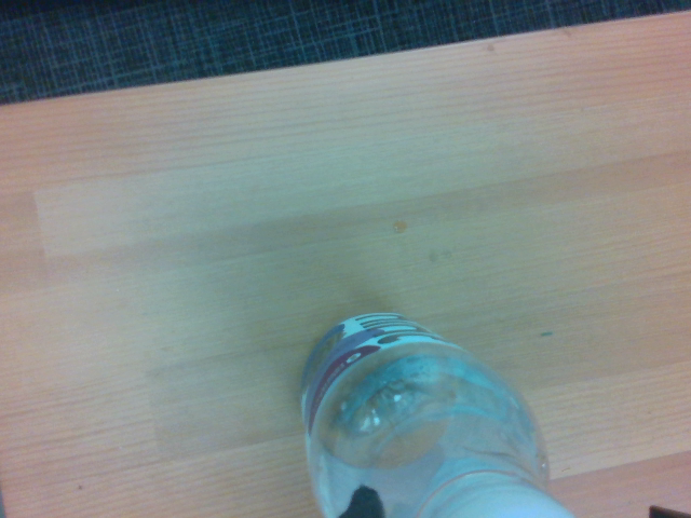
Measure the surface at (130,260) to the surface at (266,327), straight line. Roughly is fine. Around 65 mm
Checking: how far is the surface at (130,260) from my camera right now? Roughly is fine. Around 284 mm
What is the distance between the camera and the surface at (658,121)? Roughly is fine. Around 312 mm
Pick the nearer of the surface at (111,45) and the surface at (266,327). The surface at (266,327)
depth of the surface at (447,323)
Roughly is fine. Around 300 mm
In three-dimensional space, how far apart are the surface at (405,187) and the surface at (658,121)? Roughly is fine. Around 125 mm
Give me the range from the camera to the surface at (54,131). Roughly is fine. Around 279 mm
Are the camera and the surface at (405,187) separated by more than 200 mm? Yes
